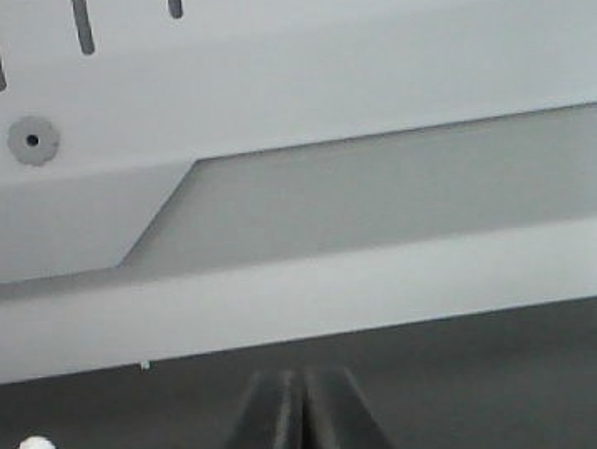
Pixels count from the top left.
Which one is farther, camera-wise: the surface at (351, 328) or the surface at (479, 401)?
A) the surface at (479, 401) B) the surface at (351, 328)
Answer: B)
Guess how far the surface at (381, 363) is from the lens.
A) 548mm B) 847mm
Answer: B)
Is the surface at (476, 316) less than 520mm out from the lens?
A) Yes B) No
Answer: B)
